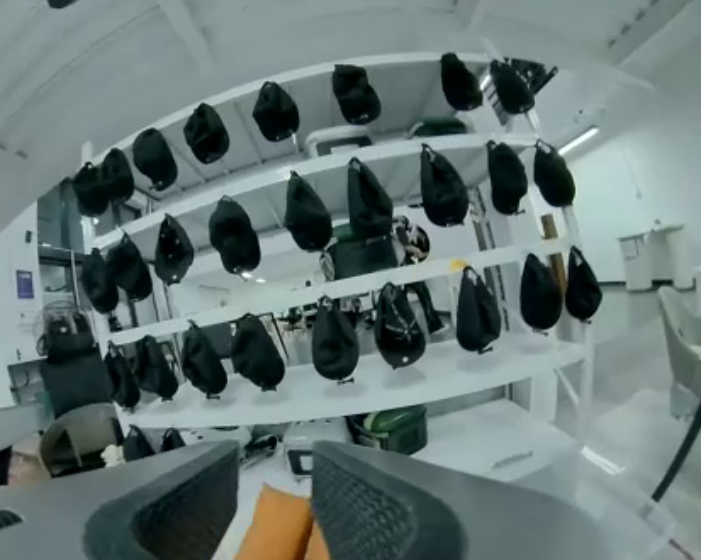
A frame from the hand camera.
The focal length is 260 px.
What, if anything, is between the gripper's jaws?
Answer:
Something orange is visible between the jaws, but it isn't clear whether it is being held.
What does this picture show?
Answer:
It shows a gripper's view of a white rack hung with many black pouch-like items in a bright room.
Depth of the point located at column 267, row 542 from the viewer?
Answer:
~43.1 cm
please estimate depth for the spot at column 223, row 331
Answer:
~184.2 cm
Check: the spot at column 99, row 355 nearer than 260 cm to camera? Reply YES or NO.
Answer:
YES
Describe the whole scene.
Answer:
A wide-angle view shows a white shelving rack in a bright white room, with rows of black, rounded pouch-like items hanging from its shelves. Some containers sit on the shelves, and chairs stand to the left and right. The dark jaws of a gripper appear at the bottom, with something orange between them.
